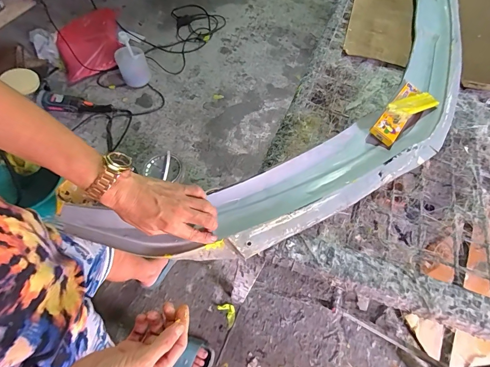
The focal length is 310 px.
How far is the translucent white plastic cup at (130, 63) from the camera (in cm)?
168.3
